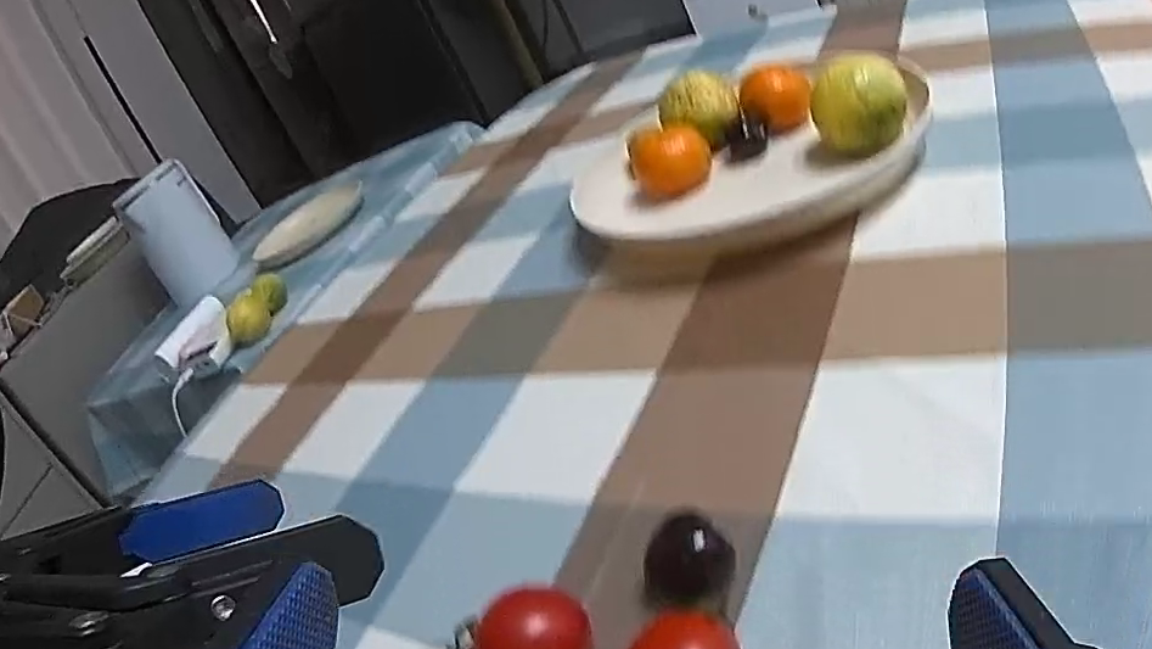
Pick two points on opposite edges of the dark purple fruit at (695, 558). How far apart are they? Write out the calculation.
Actual span ~ 2.4 cm
Edges: (645, 558), (735, 558)
Apparent span = 735 - 645 = 90 px
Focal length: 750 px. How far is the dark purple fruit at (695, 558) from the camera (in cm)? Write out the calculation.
Depth = focal length * actual span / apparent span = 750 * 2.4 / 90 = 20.0 cm
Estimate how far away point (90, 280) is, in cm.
108.9
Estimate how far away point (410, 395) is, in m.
0.356
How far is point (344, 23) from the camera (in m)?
2.100
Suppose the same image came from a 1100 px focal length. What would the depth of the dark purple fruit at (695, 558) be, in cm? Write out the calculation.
Depth = focal length * actual span / apparent span = 1100 * 2.4 / 90 = 29.3 cm
